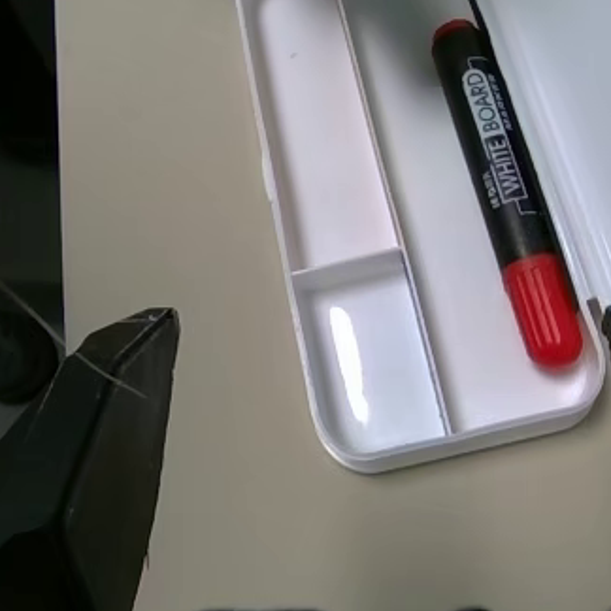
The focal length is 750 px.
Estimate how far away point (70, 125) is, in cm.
28.9
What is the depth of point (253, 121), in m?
0.277
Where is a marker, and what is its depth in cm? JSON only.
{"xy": [502, 174], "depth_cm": 23.5}
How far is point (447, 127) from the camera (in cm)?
25.8
